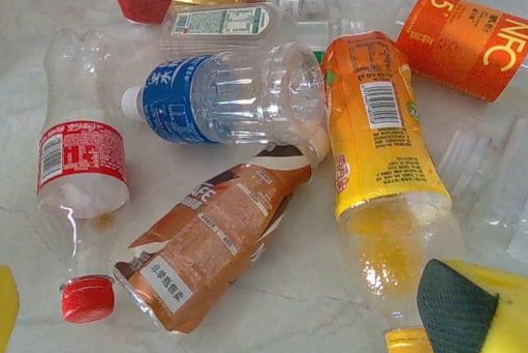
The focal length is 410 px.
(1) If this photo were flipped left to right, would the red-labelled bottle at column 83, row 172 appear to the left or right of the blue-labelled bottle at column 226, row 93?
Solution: right
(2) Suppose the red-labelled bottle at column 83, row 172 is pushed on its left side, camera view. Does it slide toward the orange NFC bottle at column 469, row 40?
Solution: yes
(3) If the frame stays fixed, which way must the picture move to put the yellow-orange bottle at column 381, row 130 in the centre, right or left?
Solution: left
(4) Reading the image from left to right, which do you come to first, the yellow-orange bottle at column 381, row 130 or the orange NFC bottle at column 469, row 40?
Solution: the yellow-orange bottle
